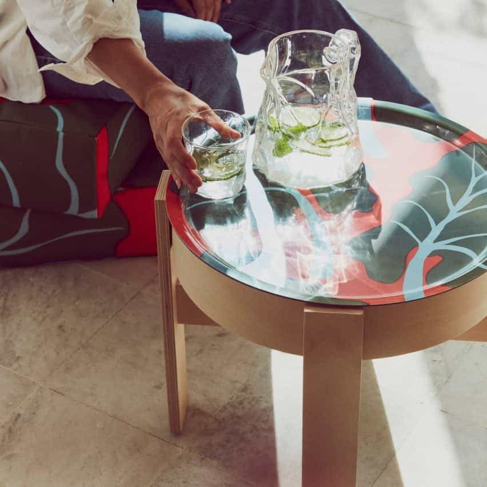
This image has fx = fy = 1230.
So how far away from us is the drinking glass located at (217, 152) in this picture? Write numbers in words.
One hundred thirty-eight centimetres.
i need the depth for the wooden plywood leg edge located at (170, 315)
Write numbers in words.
One hundred forty-six centimetres.
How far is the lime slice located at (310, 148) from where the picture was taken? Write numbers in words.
One hundred forty centimetres.
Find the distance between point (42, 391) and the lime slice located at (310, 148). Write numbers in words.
Fifty-two centimetres.
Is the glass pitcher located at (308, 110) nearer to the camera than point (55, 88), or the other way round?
The glass pitcher located at (308, 110).
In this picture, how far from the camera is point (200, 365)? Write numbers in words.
One hundred sixty-eight centimetres.
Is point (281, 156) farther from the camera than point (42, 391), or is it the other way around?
Point (42, 391).
